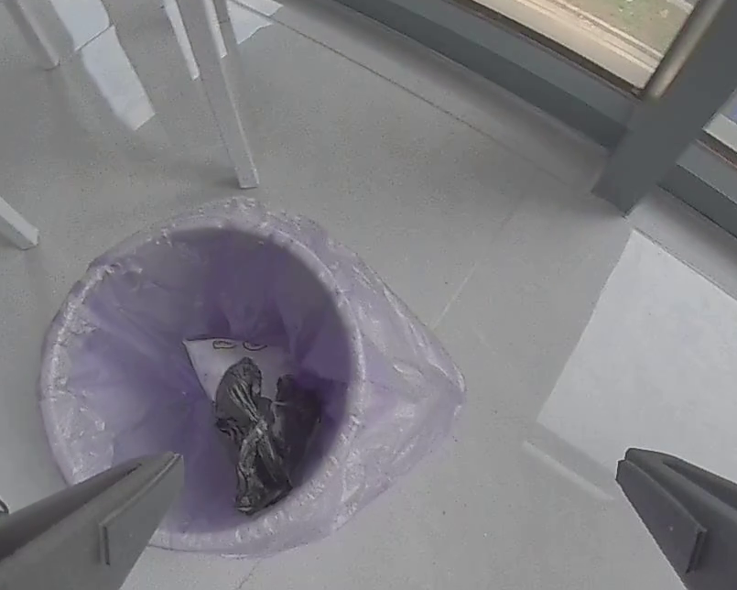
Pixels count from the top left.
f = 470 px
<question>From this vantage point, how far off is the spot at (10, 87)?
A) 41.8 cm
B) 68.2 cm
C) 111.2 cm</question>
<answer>B</answer>
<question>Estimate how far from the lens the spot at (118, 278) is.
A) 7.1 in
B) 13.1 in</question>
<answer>B</answer>
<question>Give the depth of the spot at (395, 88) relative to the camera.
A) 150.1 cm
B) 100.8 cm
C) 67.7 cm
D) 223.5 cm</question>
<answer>C</answer>
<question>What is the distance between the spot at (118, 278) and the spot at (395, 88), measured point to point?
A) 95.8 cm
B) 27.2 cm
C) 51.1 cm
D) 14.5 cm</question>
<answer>C</answer>
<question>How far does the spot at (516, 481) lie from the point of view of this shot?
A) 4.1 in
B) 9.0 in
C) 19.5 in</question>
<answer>C</answer>
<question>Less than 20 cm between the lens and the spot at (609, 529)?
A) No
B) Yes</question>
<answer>A</answer>
